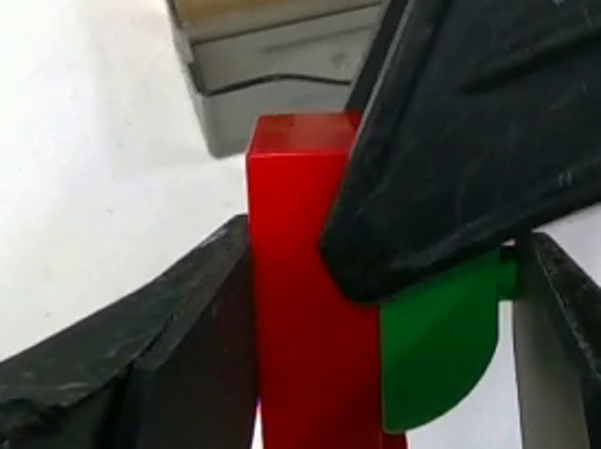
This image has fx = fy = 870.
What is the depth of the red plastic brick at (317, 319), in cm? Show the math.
Real size ≈ 1.8 cm
Edge pixels: (257, 323), (376, 316)
Apparent size = sqrt((376 - 257)^2 + (323 - 316)^2) = 119 px
Distance = focal length * real size / apparent size = 870 * 1.8 / 119 = 13.2 cm
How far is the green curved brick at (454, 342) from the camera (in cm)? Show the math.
Real size ≈ 1.8 cm
Edge pixels: (383, 344), (497, 341)
Apparent size = sqrt((497 - 383)^2 + (344 - 341)^2) = 114 px
Distance = focal length * real size / apparent size = 870 * 1.8 / 114 = 13.7 cm
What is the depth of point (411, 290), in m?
0.133
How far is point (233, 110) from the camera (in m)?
0.368
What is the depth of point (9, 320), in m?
0.353
